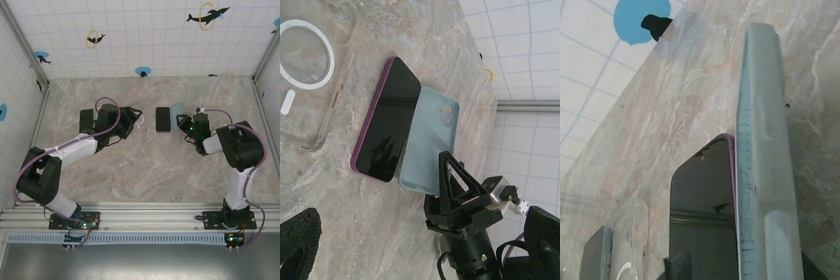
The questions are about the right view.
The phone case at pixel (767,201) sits 3 centimetres from the gripper's fingertips.
